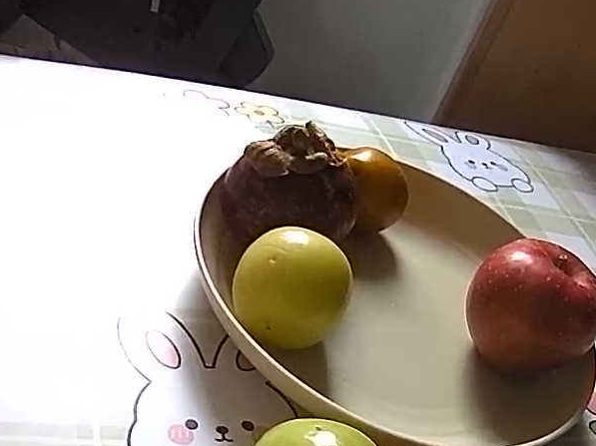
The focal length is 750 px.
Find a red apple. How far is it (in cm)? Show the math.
Position in the image: (536, 304)
Opposite edges: (510, 242), (557, 366)
Span in pixels = sqrt((557 - 510)**2 + (366 - 242)**2) = 133 px
Actual span ~ 5.8 cm
Depth = focal length * actual span / span in pixels = 750 * 5.8 / 133 = 32.7 cm
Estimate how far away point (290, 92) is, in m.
1.38
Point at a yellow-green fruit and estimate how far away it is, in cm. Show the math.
Position in the image: (292, 287)
Opposite edges: (240, 260), (341, 317)
Span in pixels = sqrt((341 - 240)**2 + (317 - 260)**2) = 116 px
Actual span ~ 4.4 cm
Depth = focal length * actual span / span in pixels = 750 * 4.4 / 116 = 28.4 cm
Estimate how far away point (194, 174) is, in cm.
38.1
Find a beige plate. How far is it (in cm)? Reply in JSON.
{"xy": [409, 352], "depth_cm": 32.9}
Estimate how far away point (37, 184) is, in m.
0.34
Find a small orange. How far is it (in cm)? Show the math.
Position in the image: (376, 188)
Opposite edges: (369, 147), (386, 227)
Span in pixels = sqrt((386 - 369)**2 + (227 - 147)**2) = 82 px
Actual span ~ 4.0 cm
Depth = focal length * actual span / span in pixels = 750 * 4.0 / 82 = 36.6 cm
